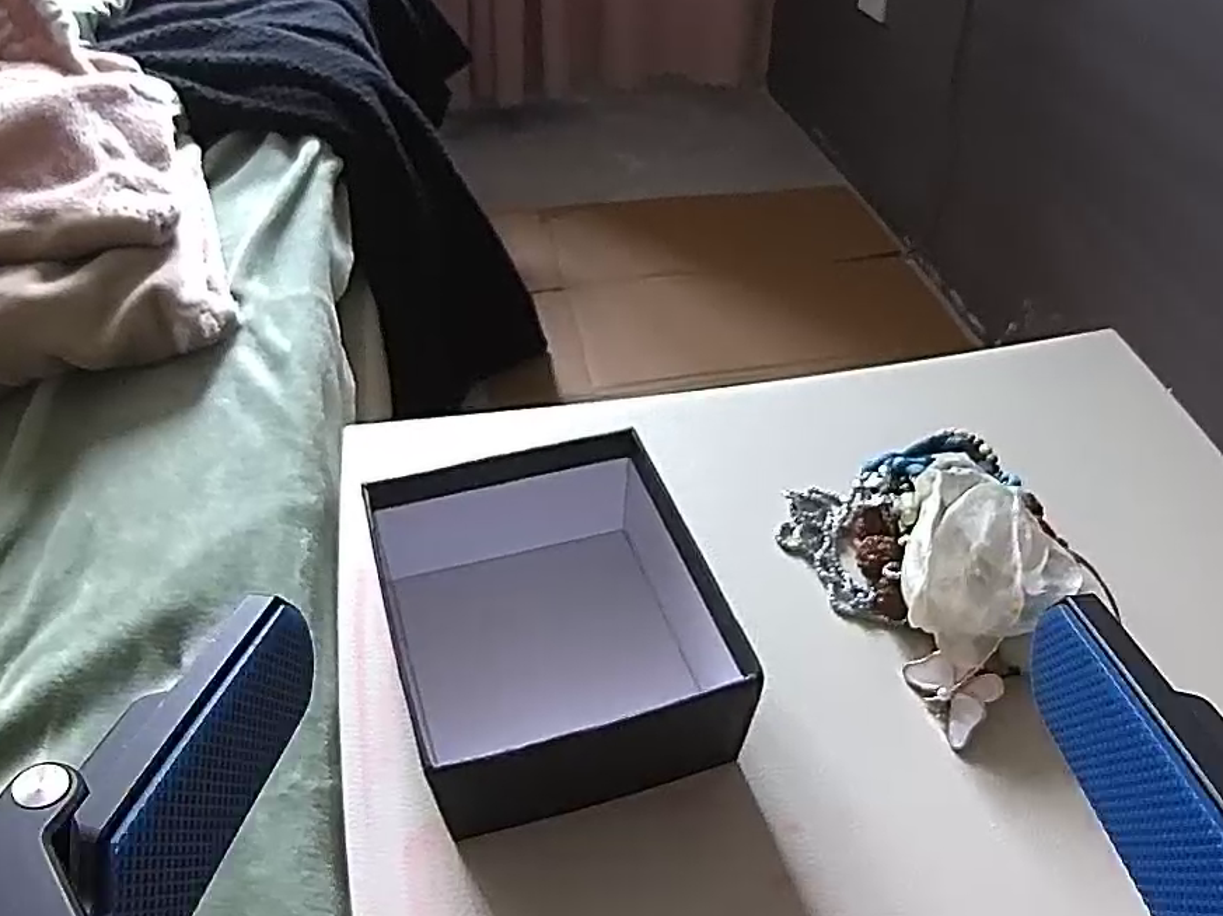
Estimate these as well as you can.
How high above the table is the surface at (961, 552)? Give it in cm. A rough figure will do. 5 centimetres.
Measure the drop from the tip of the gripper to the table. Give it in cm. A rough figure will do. 17 centimetres.
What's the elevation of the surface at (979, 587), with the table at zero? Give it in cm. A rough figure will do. 4 centimetres.
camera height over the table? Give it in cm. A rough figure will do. 28 centimetres.
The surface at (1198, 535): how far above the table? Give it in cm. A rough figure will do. 0 centimetres.
